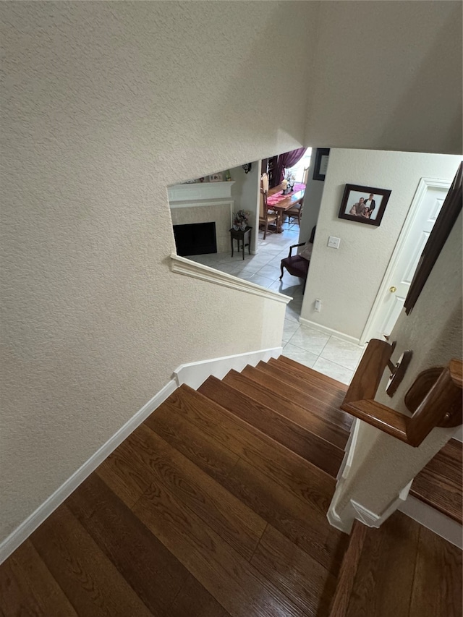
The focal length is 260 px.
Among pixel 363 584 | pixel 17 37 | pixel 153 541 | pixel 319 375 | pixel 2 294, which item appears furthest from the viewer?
pixel 319 375

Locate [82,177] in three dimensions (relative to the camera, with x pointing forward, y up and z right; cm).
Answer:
(81, 40, -46)

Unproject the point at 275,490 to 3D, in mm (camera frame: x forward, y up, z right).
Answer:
(1263, -874, 211)

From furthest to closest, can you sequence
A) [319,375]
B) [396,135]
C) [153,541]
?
[319,375] > [396,135] > [153,541]

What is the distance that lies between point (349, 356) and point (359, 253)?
51.0 inches

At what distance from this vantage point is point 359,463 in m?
1.00

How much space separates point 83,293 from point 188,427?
98 centimetres

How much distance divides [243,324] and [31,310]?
1.49 meters

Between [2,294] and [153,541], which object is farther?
[153,541]

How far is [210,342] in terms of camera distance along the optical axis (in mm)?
1825

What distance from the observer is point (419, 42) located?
1.13m

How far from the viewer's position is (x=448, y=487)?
0.91 meters

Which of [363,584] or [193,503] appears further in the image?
[193,503]

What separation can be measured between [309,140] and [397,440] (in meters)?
1.66

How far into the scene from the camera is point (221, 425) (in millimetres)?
1545

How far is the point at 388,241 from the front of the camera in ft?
8.75

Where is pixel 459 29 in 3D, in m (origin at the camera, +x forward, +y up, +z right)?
(1.07, 1.13, 0.93)

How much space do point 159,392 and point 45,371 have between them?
71 cm

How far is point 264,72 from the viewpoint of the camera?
3.93 ft

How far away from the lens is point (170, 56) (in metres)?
0.86

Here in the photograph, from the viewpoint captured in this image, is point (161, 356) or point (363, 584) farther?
point (161, 356)

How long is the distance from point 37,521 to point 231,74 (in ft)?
6.79

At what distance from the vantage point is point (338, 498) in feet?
3.61
